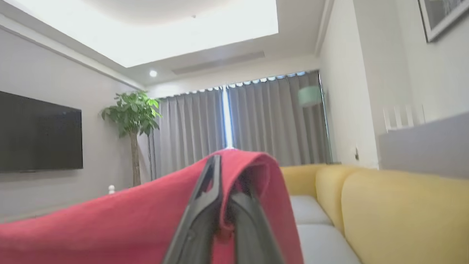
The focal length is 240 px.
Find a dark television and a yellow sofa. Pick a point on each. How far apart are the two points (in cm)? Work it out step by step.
Dark television: pixel (13, 128), depth ≈ 207.9 cm
Yellow sofa: pixel (421, 230), depth ≈ 55.2 cm
Difference in the image plane ≈ 235.0 cm
Depth difference = 207.9 − 55.2 = 152.7 cm
Distance = √(difference in the image plane² + depth difference²) = √(235.0² + 152.7²) = 280.3 cm
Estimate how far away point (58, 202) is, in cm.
247.1
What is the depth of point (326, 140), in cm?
346.3
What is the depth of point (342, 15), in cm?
204.6
